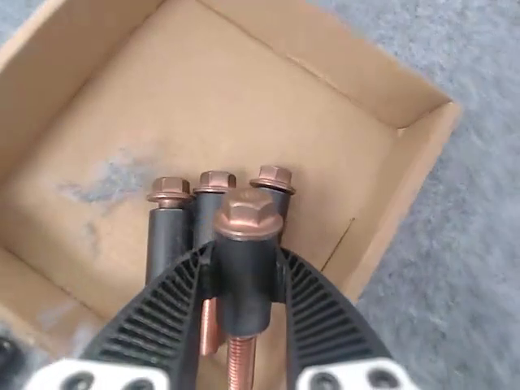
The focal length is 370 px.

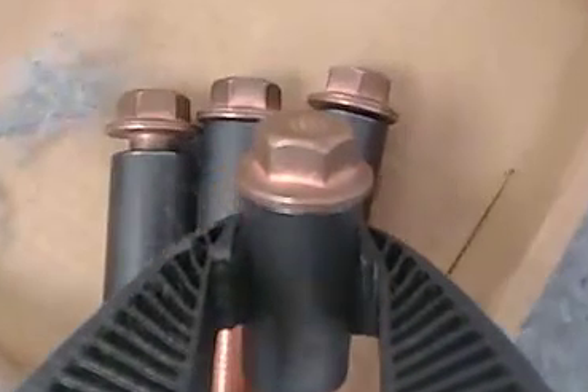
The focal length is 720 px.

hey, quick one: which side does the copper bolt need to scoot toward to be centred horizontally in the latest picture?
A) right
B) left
A)
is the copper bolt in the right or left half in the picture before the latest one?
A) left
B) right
A)
